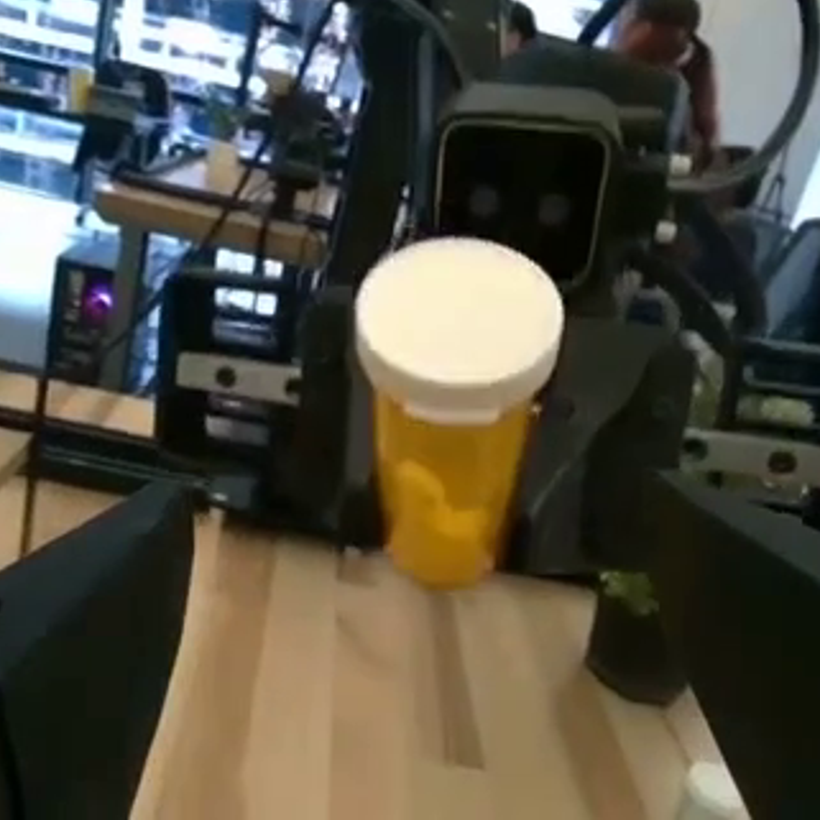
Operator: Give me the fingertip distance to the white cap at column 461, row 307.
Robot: 0.028 m away.
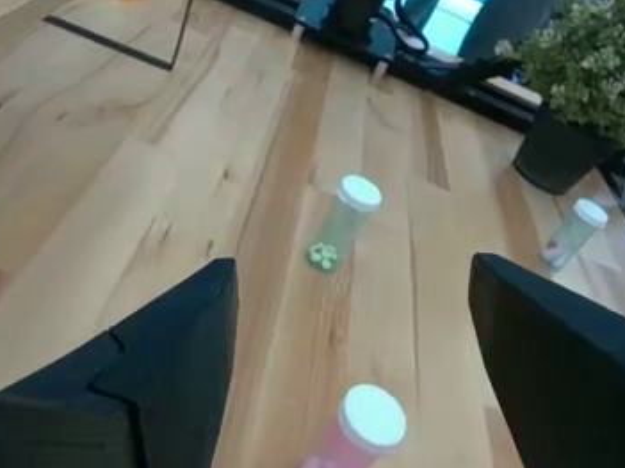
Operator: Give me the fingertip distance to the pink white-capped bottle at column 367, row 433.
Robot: 0.133 m away.
